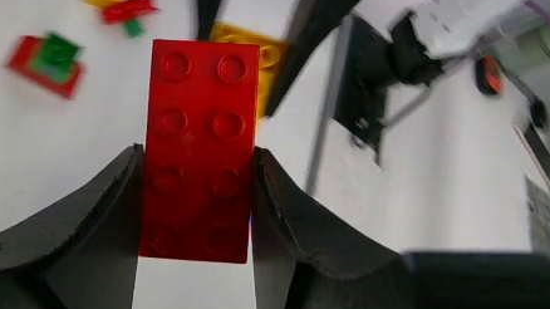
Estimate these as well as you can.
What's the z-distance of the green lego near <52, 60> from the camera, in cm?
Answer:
roughly 40.1 cm
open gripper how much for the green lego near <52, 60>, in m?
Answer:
roughly 0.031 m
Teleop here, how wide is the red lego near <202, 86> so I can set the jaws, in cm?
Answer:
roughly 3.0 cm
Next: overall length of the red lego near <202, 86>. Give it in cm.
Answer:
roughly 6.1 cm
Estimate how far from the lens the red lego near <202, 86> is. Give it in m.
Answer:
roughly 0.139 m
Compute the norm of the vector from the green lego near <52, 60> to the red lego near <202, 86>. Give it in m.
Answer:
roughly 0.294 m
